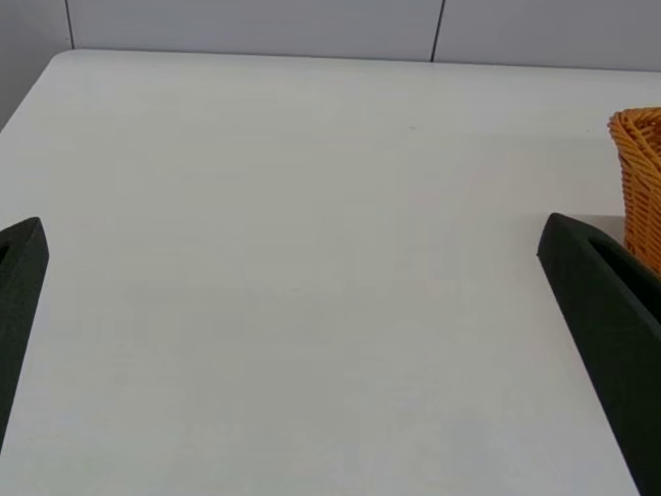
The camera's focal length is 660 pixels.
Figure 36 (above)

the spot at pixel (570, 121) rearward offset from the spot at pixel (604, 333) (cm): 55
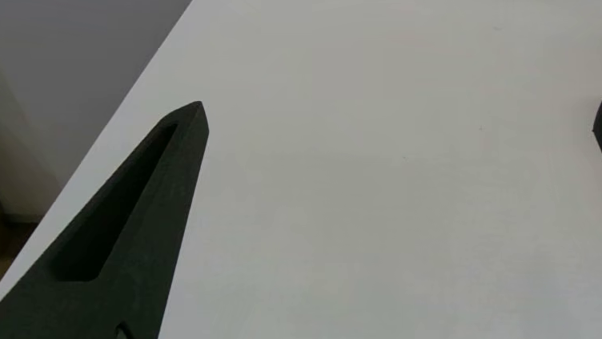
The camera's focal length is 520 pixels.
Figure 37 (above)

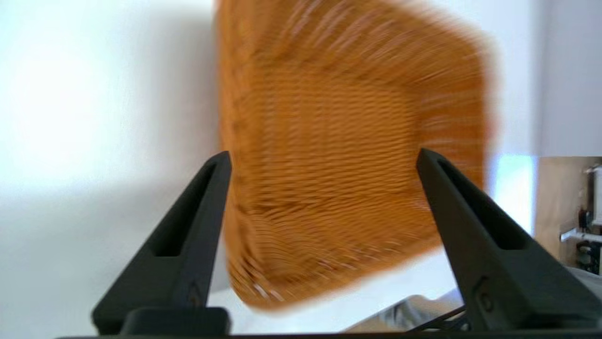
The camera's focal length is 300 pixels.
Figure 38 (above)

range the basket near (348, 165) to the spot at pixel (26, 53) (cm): 25
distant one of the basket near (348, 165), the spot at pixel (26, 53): basket near (348, 165)
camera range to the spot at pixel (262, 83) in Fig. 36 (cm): 65
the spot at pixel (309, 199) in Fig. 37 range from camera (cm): 39
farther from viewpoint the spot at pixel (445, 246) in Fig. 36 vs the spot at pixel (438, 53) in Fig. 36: spot at pixel (438, 53) in Fig. 36
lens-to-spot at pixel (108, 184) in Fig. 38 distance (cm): 19
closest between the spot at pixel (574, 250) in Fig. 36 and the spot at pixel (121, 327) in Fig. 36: spot at pixel (574, 250) in Fig. 36
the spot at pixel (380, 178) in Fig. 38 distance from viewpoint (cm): 33
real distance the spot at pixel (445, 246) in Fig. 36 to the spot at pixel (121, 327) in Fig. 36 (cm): 23
